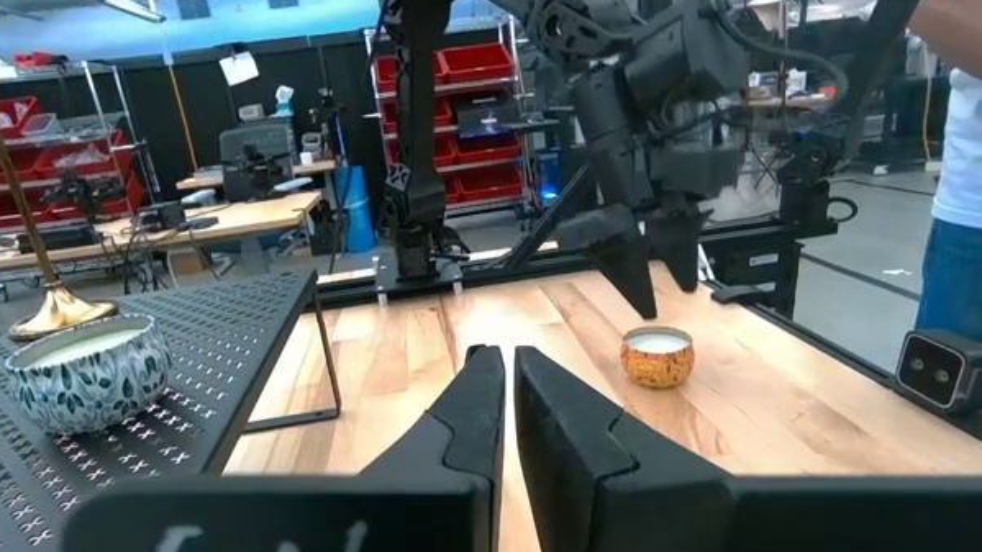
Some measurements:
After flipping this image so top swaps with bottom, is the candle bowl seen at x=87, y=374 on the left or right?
left

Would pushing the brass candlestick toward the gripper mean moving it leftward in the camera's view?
no

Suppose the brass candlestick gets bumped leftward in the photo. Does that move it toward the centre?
no

